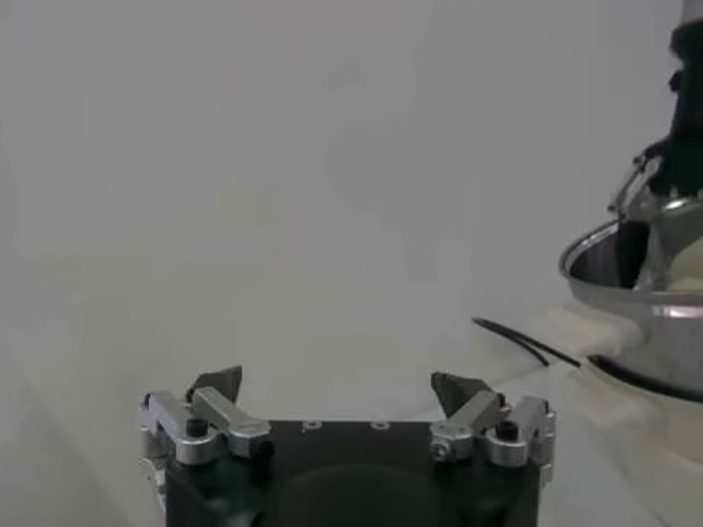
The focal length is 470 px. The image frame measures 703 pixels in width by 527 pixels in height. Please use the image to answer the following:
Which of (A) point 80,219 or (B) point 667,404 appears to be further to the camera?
(A) point 80,219

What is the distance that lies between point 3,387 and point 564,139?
2.804 ft

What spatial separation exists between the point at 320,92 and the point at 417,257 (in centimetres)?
25.9

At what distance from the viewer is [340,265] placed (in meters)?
0.66

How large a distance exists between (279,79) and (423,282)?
33.8 centimetres

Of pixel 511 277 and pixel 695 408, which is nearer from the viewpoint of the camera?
pixel 695 408

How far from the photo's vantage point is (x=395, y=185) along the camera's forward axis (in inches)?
25.60

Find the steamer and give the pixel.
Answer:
[683,287]

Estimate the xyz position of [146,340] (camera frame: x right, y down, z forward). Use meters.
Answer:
(-0.286, 0.107, 0.635)

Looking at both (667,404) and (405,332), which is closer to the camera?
(667,404)

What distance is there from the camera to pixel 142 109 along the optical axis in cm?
59.1

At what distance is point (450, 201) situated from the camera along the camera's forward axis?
26.15 inches

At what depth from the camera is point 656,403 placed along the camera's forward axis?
1.113 feet

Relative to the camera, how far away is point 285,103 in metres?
0.61

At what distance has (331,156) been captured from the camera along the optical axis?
633 millimetres

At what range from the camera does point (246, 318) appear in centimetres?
65.0

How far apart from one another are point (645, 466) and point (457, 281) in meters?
0.34

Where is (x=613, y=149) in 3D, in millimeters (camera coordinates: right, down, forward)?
(360, -157, 678)
